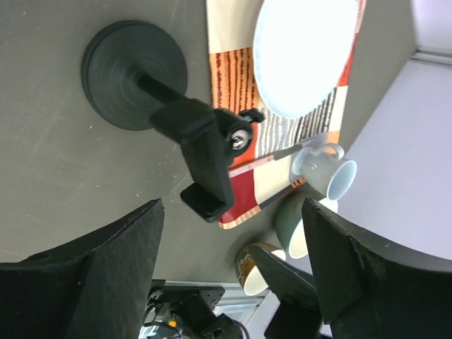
[request] how far till the fingertips are even with the black disc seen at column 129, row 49
[reply] about 17.8 cm
[request] The gripper needs to line up with the black disc; what side-to-side move does that take?
[reply] left by 10.0 cm
